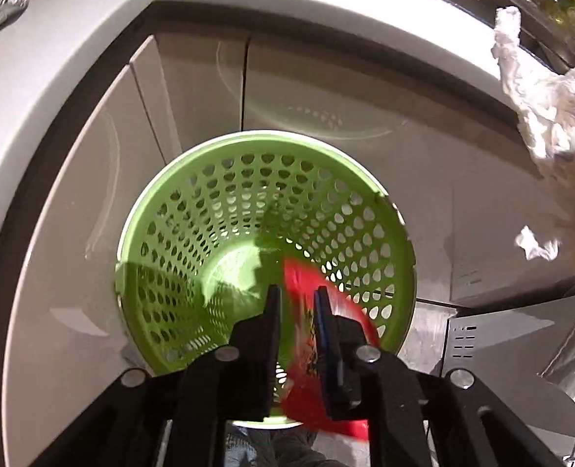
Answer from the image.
depth from camera for the green perforated basket at (204, 167)
(Unit: meters)
Answer: ~0.269 m
In this picture, how far from the camera is the point at (458, 51) in meters?
Answer: ~0.156 m
From this vantage point, how far off is the point at (457, 324) in meters?
Answer: ~0.857 m
How far is the point at (174, 175) from where the picture was taken in meters?
Answer: ~0.243 m
Distance of the point at (225, 148) from the lens in meters?
Answer: ~0.267 m
